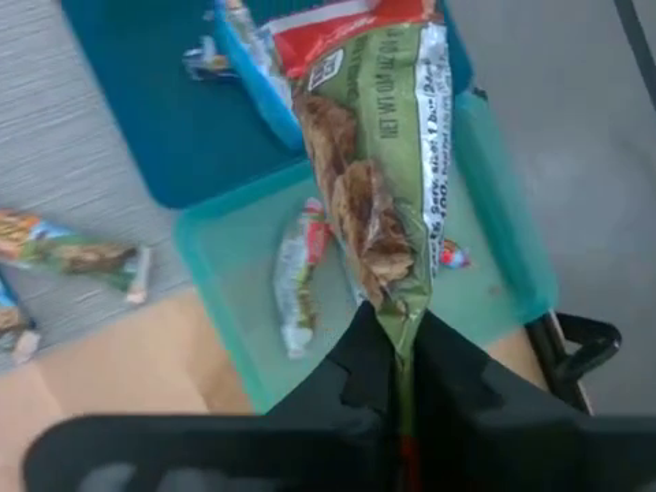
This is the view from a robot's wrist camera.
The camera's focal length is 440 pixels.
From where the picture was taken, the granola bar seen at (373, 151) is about 0.09 m away.
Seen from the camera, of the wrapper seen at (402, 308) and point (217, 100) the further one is point (217, 100).
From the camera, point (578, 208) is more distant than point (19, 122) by 1.12 m.
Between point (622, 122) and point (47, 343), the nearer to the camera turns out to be point (47, 343).
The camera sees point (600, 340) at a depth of 0.41 m.
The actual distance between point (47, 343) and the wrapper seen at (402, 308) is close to 0.35 m.
